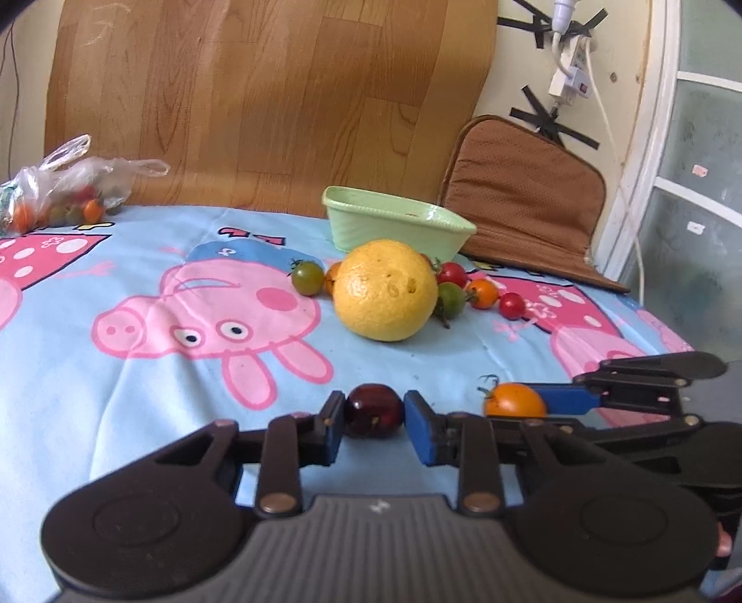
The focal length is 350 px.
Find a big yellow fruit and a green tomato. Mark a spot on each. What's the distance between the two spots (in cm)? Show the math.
Big yellow fruit: at (385, 294), depth ≈ 20.4 cm
Green tomato: at (307, 275), depth ≈ 25.6 cm
Offset across the image ≈ 6.0 cm
Depth offset = 25.6 - 20.4 = 5.2 cm
Straight-line distance = sqrt(offset across the image^2 + depth offset^2) = sqrt(6.0^2 + 5.2^2) = 7.9 cm
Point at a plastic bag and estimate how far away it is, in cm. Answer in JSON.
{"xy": [99, 187], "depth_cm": 32.9}
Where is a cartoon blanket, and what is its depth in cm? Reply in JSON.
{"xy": [158, 323], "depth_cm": 19.0}
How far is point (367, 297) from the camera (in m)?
0.206
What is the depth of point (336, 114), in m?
0.460
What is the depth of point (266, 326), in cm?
21.9
